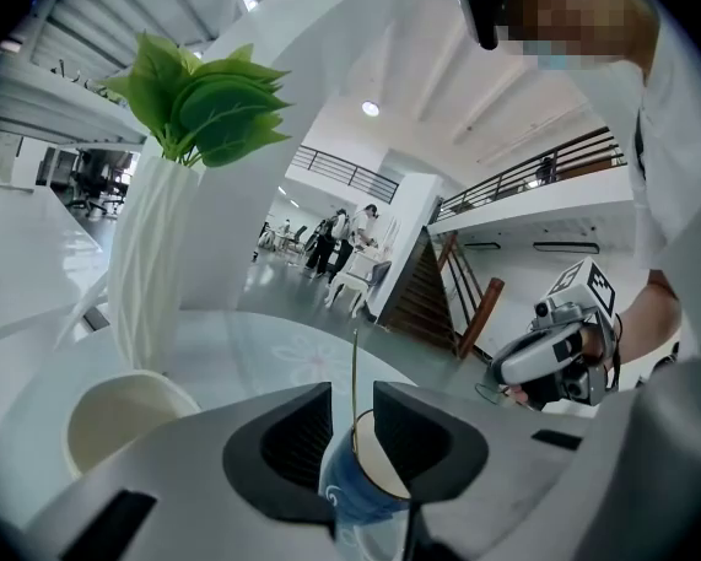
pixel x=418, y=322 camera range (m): 2.68
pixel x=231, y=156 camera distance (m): 0.14
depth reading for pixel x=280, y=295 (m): 1.95
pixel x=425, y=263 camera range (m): 3.79
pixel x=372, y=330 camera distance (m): 2.10
